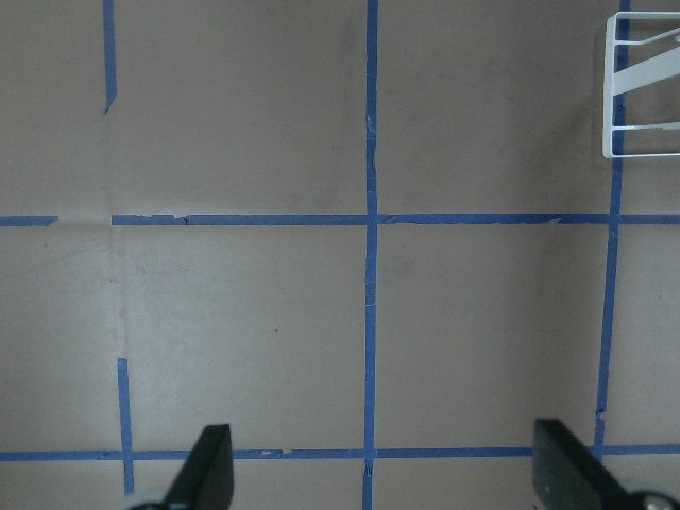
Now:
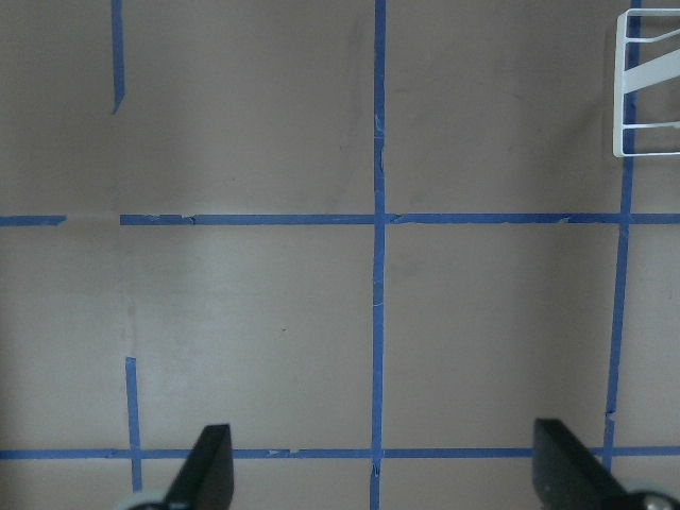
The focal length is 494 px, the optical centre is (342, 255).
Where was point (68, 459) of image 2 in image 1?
[59, 461]
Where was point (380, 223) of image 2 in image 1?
[373, 224]
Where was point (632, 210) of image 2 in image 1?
[622, 211]
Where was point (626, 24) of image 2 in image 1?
[615, 27]
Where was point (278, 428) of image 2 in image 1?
[271, 429]
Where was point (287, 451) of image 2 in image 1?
[279, 451]
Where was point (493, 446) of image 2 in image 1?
[485, 446]
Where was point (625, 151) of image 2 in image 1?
[614, 152]
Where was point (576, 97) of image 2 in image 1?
[566, 98]
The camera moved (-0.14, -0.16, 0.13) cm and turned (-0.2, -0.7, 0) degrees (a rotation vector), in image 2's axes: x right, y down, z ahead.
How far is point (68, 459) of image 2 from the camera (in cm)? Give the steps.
Match in image 1: (59, 461)
Lens distortion: small
Without the rotation = (59, 461) rotated by (0.2, 0.7, 0) degrees = (67, 458)
Parallax in x = 67 - 68 = -1 px, too small to triangulate
Depth ~ 50.5 cm
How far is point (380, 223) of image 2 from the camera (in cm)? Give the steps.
Match in image 1: (373, 224)
Lens distortion: small
Without the rotation = (373, 224) rotated by (0.2, 0.7, 0) degrees = (379, 222)
Parallax in x = 379 - 380 = -1 px, too small to triangulate
Depth ~ 47.7 cm
